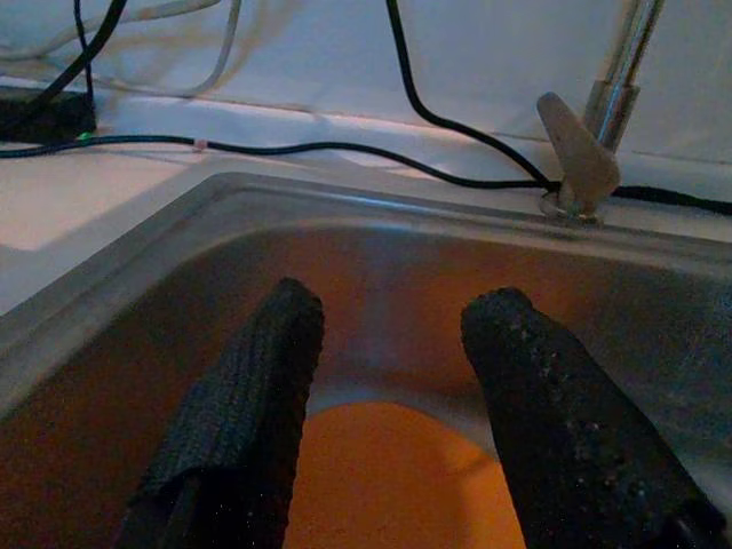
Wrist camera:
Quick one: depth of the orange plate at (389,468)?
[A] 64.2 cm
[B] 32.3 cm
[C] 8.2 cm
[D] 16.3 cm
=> [B] 32.3 cm
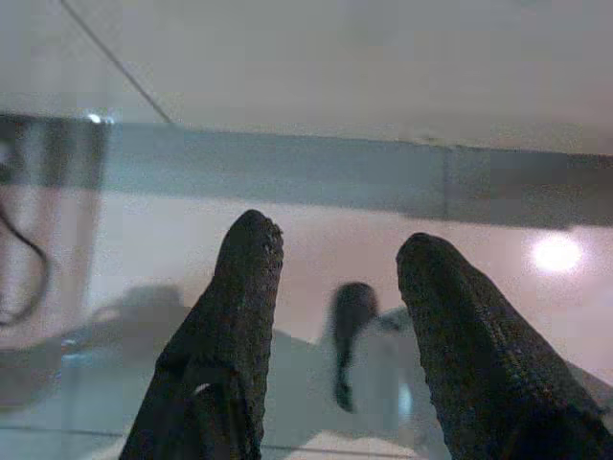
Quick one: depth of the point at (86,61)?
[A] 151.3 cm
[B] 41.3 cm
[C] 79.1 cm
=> [B] 41.3 cm
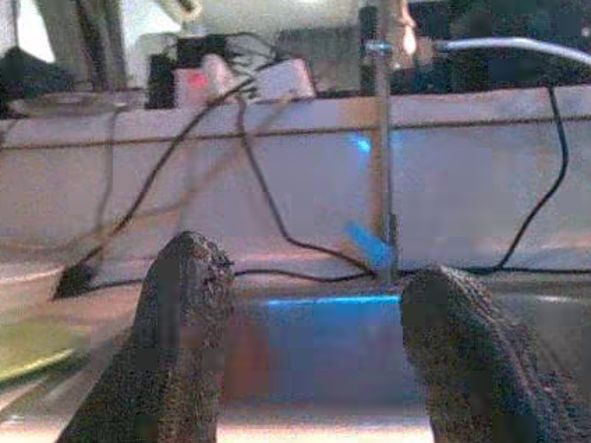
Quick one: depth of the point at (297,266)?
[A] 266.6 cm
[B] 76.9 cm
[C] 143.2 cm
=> [B] 76.9 cm
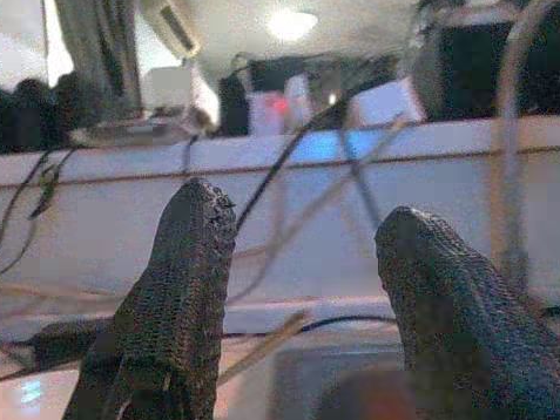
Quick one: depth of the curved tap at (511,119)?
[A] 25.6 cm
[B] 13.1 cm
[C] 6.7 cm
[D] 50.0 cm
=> [D] 50.0 cm
